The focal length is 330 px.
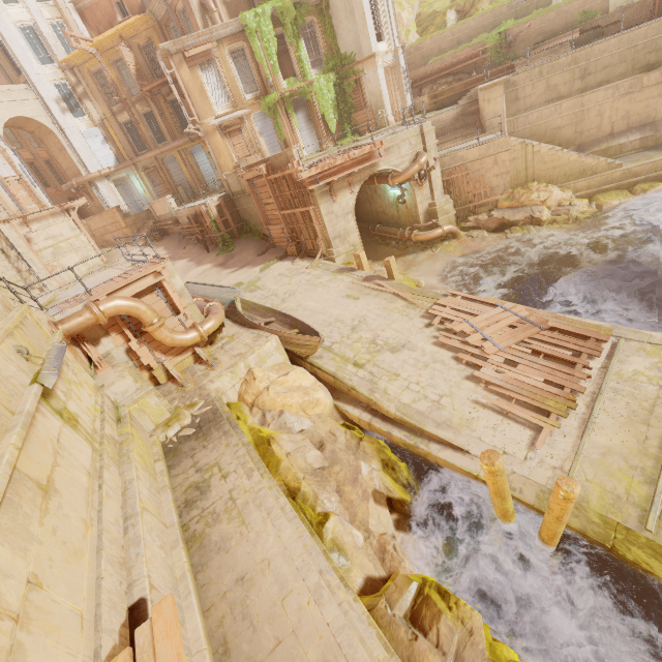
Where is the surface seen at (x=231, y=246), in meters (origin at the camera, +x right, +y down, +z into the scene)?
(-6.67, -5.63, 22.12)

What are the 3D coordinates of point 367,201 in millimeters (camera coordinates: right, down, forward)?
(2676, -9462, 24125)

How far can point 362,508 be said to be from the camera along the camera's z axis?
7527 millimetres

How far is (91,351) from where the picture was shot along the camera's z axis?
30.9 ft

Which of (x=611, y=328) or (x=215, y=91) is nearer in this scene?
(x=611, y=328)

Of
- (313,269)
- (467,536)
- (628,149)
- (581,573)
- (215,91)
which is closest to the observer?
(581,573)

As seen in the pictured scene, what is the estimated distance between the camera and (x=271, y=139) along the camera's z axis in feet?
83.6

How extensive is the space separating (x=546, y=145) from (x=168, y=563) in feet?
76.3

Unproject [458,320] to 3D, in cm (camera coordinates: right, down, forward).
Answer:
(456, -39, 1181)

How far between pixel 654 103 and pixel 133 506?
2873cm

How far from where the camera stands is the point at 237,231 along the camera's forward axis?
22.7 meters

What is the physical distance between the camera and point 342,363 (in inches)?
452

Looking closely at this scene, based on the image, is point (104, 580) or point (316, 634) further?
point (316, 634)

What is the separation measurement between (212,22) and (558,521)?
3334 centimetres

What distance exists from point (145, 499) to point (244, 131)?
86.1ft

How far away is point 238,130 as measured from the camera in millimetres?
24688

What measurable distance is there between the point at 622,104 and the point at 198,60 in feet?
85.3

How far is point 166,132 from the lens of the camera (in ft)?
99.0

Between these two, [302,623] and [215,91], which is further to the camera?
[215,91]

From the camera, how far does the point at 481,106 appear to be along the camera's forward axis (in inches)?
762

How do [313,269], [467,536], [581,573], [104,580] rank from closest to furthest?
[104,580] < [581,573] < [467,536] < [313,269]

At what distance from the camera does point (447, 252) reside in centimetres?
1920

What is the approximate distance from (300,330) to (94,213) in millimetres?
31516
